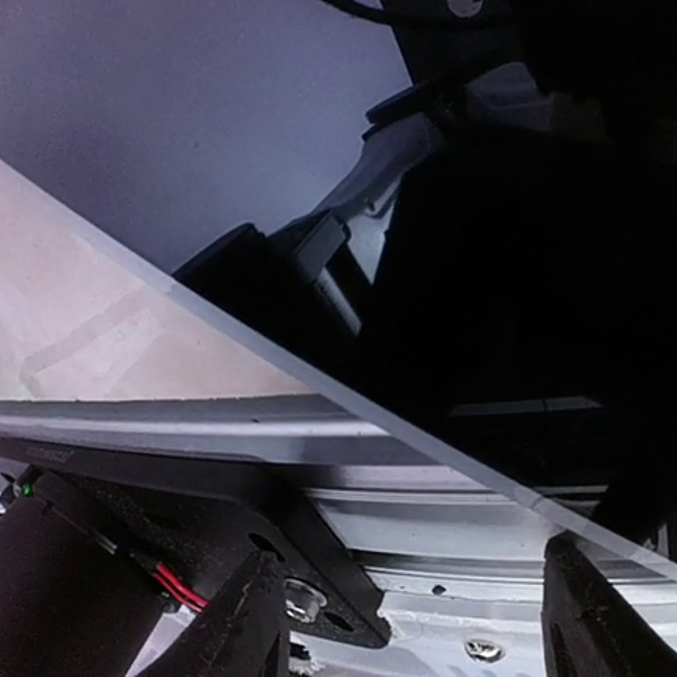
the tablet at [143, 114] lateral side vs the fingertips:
left
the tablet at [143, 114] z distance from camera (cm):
6.6
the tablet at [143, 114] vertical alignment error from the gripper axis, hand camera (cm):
8.1 up
